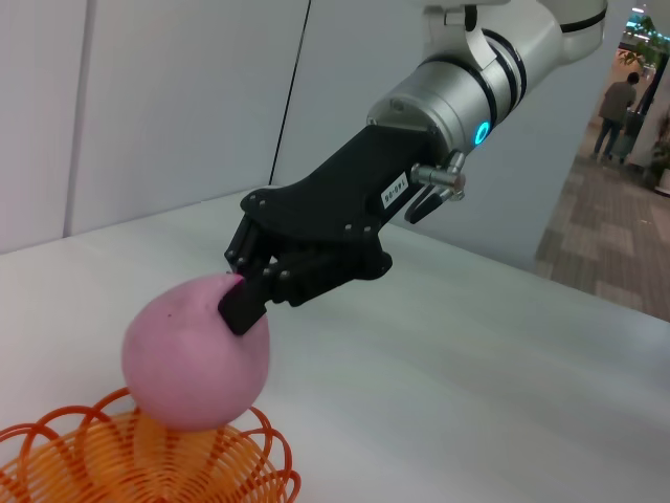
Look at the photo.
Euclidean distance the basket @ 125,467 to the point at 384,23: 658 millimeters
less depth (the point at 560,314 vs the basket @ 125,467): the basket @ 125,467
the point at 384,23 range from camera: 808 millimeters
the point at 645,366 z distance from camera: 618 millimeters
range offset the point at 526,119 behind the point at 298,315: 232 millimeters
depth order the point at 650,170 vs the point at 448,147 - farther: the point at 650,170
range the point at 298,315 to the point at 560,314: 314 millimeters
